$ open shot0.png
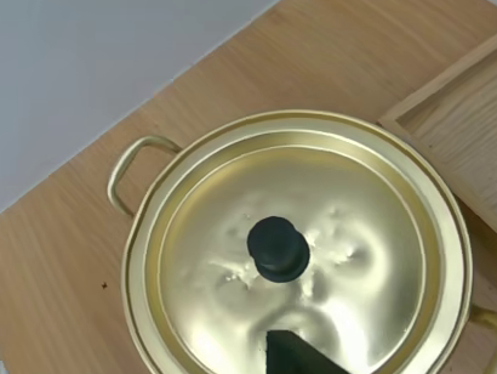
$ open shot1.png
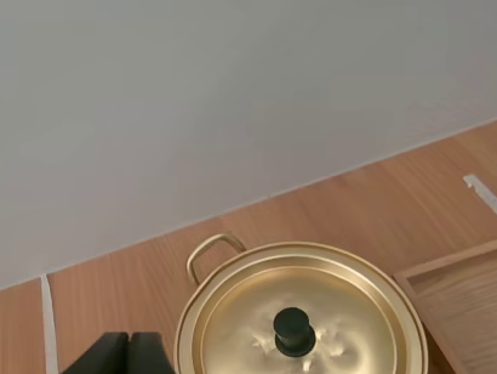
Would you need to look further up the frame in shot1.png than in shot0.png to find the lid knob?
no
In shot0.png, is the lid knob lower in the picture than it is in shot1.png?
no
